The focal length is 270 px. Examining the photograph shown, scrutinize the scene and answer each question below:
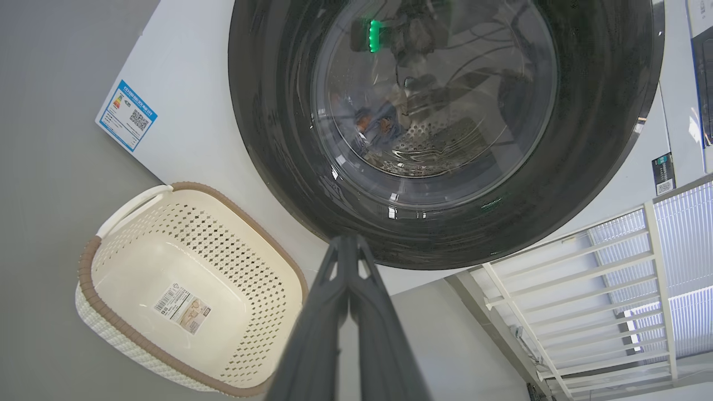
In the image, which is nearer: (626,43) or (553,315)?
(626,43)

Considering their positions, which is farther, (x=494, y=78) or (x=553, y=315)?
(x=553, y=315)

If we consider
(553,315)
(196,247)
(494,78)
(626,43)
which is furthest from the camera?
(553,315)

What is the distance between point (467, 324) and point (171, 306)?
1399 millimetres

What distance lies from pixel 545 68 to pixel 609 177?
14.5 cm

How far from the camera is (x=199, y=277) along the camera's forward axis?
45.4cm

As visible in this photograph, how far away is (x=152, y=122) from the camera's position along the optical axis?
0.39 m

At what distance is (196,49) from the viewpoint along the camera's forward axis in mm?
318

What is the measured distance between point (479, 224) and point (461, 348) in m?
1.11

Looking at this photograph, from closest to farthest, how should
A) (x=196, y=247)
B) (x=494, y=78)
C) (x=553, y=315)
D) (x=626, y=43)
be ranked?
(x=626, y=43), (x=494, y=78), (x=196, y=247), (x=553, y=315)

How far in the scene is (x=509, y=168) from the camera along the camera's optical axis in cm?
34.3

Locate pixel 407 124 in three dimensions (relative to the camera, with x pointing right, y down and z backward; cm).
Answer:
(7.2, -9.6, -37.2)

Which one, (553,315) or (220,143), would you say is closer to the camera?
(220,143)

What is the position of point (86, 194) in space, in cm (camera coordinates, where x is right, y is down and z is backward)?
(-39.3, 0.0, -37.8)

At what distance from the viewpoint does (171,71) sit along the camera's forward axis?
340 millimetres

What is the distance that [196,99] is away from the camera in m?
0.36

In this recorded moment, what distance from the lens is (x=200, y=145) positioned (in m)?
0.40

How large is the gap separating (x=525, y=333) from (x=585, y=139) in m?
1.89

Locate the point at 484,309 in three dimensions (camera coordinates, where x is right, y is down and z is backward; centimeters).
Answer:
(72.8, 65.0, -150.0)

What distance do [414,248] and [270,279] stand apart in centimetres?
25.8

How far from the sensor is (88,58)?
17.94 inches

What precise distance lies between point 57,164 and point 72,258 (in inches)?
5.61

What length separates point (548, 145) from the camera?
0.30 metres
